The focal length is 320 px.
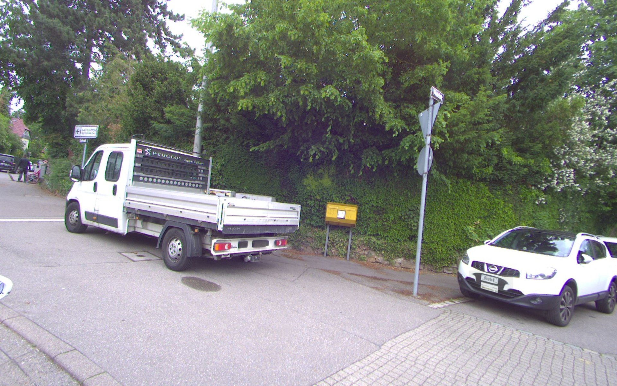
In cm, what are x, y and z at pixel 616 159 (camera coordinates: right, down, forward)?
(950, -124, 982)

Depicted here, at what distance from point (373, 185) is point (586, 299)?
502 cm

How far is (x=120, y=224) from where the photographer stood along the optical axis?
6457 mm

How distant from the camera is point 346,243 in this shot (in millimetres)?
9029

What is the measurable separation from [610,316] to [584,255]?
2.07m

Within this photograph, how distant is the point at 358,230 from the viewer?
9.03 m

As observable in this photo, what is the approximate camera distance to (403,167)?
8974mm

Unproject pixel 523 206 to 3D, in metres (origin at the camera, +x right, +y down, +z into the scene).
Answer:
(6.42, 0.15, 9.53)

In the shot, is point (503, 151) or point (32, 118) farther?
point (32, 118)

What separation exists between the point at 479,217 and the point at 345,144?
14.5 feet

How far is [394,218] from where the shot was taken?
8.86 meters

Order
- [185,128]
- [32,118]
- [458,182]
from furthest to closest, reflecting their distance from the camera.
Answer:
[32,118] > [185,128] > [458,182]

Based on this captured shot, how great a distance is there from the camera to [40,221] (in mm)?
8616

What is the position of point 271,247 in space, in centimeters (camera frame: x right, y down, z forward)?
(-76, 86, 624)

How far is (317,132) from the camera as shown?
27.2ft

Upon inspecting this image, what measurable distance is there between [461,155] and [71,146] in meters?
18.6

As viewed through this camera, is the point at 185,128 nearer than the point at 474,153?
No

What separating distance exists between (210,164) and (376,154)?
4242 mm

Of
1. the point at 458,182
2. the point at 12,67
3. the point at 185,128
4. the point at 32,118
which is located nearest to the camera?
the point at 458,182

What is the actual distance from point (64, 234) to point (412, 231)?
871 cm

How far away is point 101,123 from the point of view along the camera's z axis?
13.4 metres

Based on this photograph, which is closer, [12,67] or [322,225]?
[322,225]

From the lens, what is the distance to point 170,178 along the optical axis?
7.22 metres
